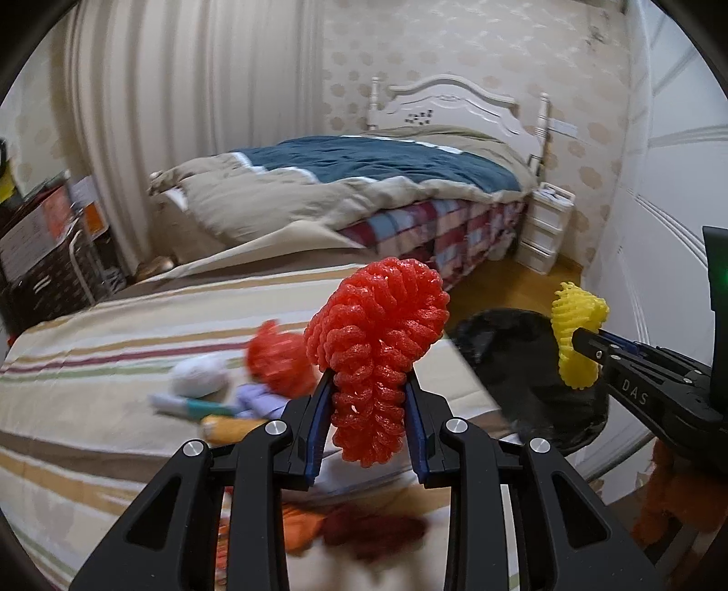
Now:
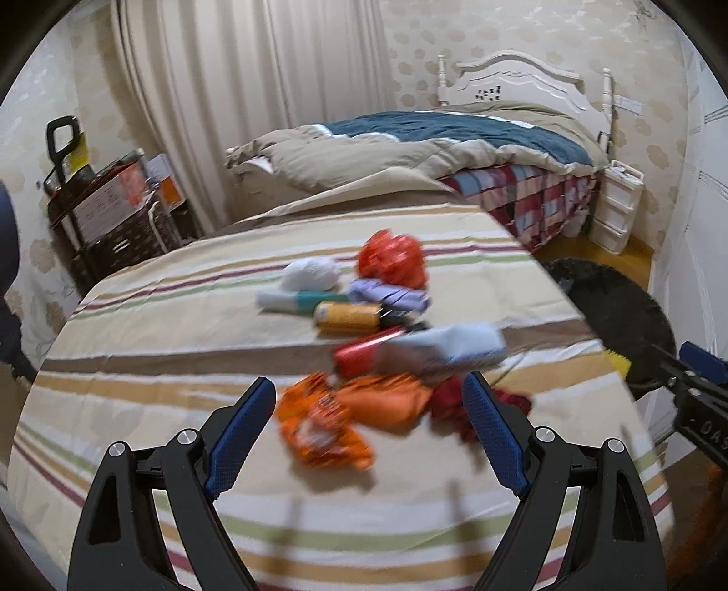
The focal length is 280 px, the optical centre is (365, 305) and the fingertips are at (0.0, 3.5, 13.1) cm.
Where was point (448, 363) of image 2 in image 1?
[333, 495]
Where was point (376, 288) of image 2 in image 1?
[263, 397]
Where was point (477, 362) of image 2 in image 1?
[366, 488]
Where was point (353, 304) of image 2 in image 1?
[239, 417]
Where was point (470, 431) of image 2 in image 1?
[364, 550]
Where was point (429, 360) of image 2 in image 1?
[312, 494]
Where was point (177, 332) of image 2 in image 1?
[88, 423]
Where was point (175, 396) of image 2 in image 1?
[96, 498]
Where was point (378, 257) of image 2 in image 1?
[264, 359]
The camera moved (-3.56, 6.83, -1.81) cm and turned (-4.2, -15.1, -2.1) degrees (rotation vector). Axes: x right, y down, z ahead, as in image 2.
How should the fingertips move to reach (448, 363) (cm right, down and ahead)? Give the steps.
In image 1: (333, 495)
Lens distortion: too large to triangulate
Depth by eye ≈ 17.0 cm
Right of the camera ≈ 5.3 cm
Down from the camera ≈ 3.7 cm
From the fingertips = (right, down, depth) - fingertips = (5.3, 3.7, 17.0) - (0.0, 3.5, 13.1) = (5.3, 0.2, 3.9) cm
Would the fingertips close on that exact spot? no
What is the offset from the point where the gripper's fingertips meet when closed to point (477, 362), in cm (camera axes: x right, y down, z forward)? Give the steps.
In image 1: (366, 488)
Lens distortion: too large to triangulate
Depth by eye ≈ 17.3 cm
Right of the camera ≈ 7.4 cm
Down from the camera ≈ 3.7 cm
From the fingertips = (right, down, depth) - fingertips = (7.4, 3.7, 17.3) - (0.0, 3.5, 13.1) = (7.4, 0.2, 4.2) cm
Would the fingertips close on that exact spot? no
